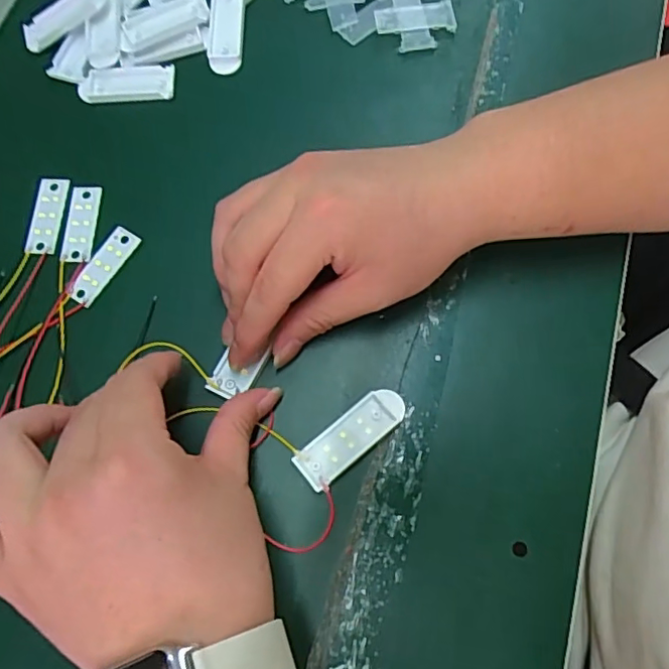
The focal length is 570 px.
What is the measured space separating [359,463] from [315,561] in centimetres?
4.7

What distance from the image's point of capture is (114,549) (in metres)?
0.186

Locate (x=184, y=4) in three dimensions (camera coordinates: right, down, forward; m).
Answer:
(-0.092, -0.204, 0.354)

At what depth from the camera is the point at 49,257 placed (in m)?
0.311

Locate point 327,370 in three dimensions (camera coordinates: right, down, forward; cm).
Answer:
(-0.3, 1.8, 28.5)

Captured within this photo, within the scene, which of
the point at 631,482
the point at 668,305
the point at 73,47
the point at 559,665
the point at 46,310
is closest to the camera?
the point at 559,665

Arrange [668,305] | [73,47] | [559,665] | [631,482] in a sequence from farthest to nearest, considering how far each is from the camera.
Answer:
[668,305] > [73,47] > [631,482] > [559,665]

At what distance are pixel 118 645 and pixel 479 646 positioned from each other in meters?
0.147

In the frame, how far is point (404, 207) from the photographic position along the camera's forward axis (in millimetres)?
243

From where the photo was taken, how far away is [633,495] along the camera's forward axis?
0.261 m

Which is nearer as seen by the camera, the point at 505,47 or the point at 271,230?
the point at 271,230

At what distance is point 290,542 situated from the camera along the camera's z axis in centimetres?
25.8

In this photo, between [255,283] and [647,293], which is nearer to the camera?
[255,283]

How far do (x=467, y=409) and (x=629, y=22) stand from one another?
261mm

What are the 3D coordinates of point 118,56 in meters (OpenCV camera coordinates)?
(-0.129, -0.166, 0.342)

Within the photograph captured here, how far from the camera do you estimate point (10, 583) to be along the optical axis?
20.0cm

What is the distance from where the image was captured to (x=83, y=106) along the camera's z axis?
341 mm

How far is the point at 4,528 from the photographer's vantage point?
200mm

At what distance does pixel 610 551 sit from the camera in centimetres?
25.9

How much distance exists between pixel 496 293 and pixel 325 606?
0.560ft

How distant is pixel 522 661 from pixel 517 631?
1.1 centimetres

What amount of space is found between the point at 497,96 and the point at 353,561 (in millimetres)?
265
